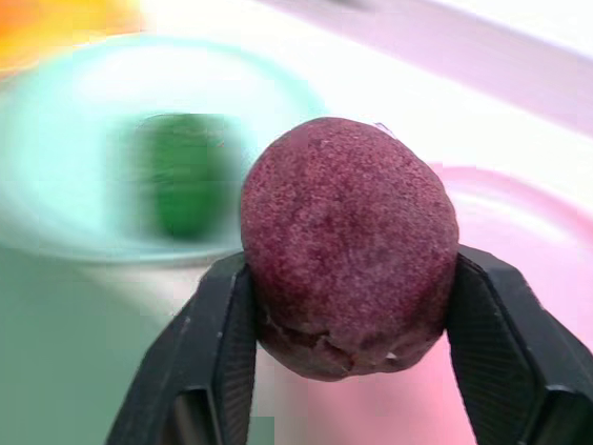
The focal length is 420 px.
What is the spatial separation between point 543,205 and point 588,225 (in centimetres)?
2.6

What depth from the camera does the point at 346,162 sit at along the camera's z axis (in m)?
0.085

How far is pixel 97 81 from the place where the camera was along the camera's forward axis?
268 millimetres

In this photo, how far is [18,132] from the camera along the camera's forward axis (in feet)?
0.739

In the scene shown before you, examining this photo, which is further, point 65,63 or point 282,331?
point 65,63

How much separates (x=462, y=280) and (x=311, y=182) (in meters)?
0.036

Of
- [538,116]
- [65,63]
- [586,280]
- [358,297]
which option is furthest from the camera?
[538,116]

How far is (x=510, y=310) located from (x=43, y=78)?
0.925 ft

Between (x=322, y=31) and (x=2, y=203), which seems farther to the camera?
(x=322, y=31)

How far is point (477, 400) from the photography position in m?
0.074

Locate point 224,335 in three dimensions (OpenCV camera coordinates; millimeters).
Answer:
(-12, 18, 66)

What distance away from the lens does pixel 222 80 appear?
0.288 metres

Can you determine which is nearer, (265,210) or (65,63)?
(265,210)

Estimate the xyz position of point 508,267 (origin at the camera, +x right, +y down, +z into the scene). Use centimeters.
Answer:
(4.0, 0.9, 7.8)

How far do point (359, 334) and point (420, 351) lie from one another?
0.062 ft

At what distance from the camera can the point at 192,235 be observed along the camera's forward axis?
18.5cm

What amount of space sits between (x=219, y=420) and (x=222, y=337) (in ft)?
0.041

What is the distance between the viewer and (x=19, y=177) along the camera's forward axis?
20.5cm

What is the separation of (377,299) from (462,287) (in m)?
0.019

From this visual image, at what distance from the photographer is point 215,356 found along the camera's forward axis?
0.208ft

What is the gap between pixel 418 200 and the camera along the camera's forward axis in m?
0.083

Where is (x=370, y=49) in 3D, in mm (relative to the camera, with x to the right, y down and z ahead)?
(69, -161, 389)

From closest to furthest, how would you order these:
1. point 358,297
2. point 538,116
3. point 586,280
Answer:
point 358,297, point 586,280, point 538,116
